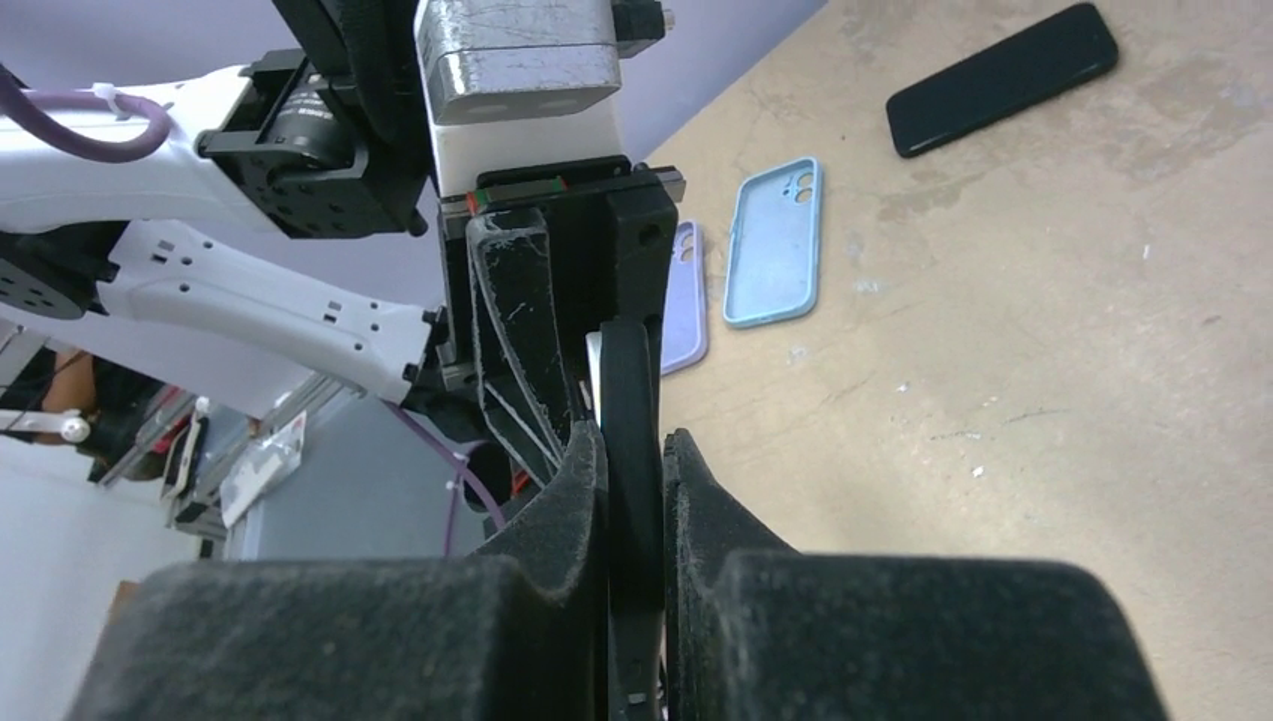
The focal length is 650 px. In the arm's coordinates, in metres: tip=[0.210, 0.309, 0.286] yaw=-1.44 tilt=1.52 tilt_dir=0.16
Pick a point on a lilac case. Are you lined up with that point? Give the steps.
Lilac case: at (686, 292)
Spot straight below the gripper: (962, 650)
Gap right in the image ≈ -0.143 m
Gap up in the image ≈ 0.308 m
Image right, in the arm's axes = (cos(yaw), sin(yaw)) = (cos(-1.44), sin(-1.44)) = (0.130, -0.991)
Image up, in the arm's axes = (-sin(yaw), cos(yaw)) = (0.991, 0.130)
Move = gap right * image right + gap up * image up = -0.143 * (0.130, -0.991) + 0.308 * (0.991, 0.130) = (0.287, 0.182) m
Target = tip + move = (0.210, 0.309) + (0.287, 0.182) = (0.497, 0.491) m
Length of the move = sqrt(0.287^2 + 0.182^2) = 0.340 m
Lined up (within 0.02 m)? 0.340 >= 0.02, so no
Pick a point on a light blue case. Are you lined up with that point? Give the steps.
Light blue case: at (775, 236)
Spot straight below the gripper: (962, 650)
Gap right in the image ≈ -0.057 m
Gap up in the image ≈ 0.325 m
Image right, in the arm's axes = (cos(yaw), sin(yaw)) = (cos(-1.44), sin(-1.44)) = (0.130, -0.991)
Image up, in the arm's axes = (-sin(yaw), cos(yaw)) = (0.991, 0.130)
Move = gap right * image right + gap up * image up = -0.057 * (0.130, -0.991) + 0.325 * (0.991, 0.130) = (0.315, 0.099) m
Target = tip + move = (0.210, 0.309) + (0.315, 0.099) = (0.525, 0.408) m
Length of the move = sqrt(0.315^2 + 0.099^2) = 0.330 m
Lined up (within 0.02 m)? 0.330 >= 0.02, so no
